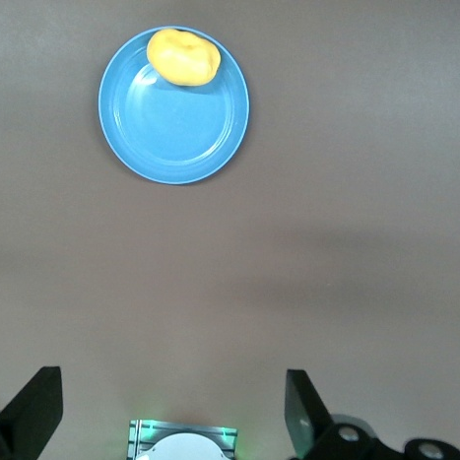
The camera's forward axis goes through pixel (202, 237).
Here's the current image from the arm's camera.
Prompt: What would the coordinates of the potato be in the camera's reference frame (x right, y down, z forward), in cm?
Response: (-2.4, -21.9, 45.6)

